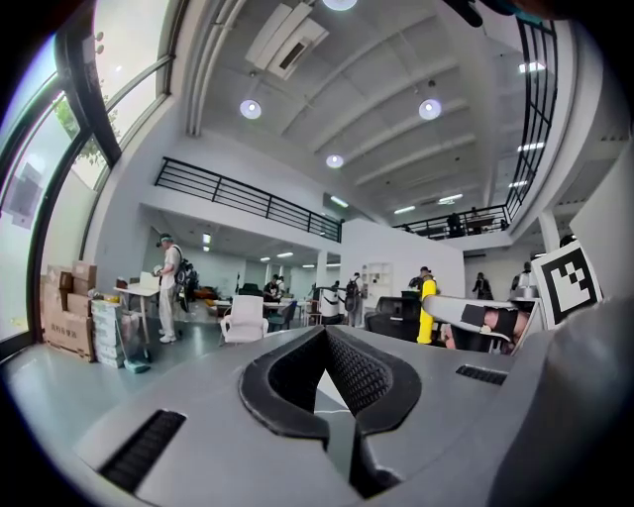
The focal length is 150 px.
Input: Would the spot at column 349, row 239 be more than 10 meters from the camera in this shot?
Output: nope
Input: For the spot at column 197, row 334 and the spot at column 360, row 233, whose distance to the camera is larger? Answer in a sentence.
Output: It would be the spot at column 360, row 233.
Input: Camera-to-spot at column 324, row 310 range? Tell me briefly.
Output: About 3.91 meters from the camera.
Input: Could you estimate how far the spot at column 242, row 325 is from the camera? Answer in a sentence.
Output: That's 1.87 meters.
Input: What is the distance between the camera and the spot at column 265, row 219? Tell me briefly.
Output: Close to 3.83 meters.
